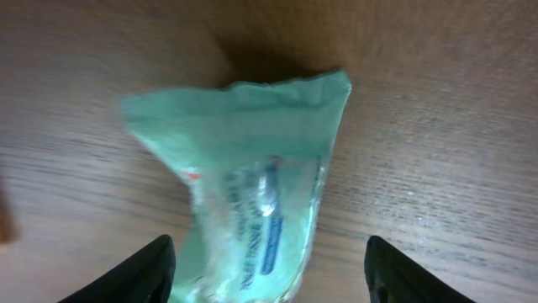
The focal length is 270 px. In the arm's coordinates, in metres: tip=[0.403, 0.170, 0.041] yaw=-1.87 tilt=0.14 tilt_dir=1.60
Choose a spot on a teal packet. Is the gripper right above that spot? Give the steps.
Teal packet: pixel (241, 138)
Going straight down, the gripper lands at: (267, 241)
Gap right in the picture ≈ -0.011 m
Gap up in the picture ≈ 0.035 m
Picture right, in the arm's axes = (cos(yaw), sin(yaw)) = (cos(-1.87), sin(-1.87)) = (-0.295, -0.956)
Picture up, in the arm's axes = (-sin(yaw), cos(yaw)) = (0.956, -0.295)
Move = gap right × picture right + gap up × picture up = -0.011 × (-0.295, -0.956) + 0.035 × (0.956, -0.295) = (0.037, 0.000) m
Target = tip + move = (0.403, 0.170) + (0.037, 0.000) = (0.440, 0.170) m
Length of the move = √(0.037² + 0.000²) = 0.037 m
Lined up (within 0.02 m)? 0.037 ≥ 0.02, so no
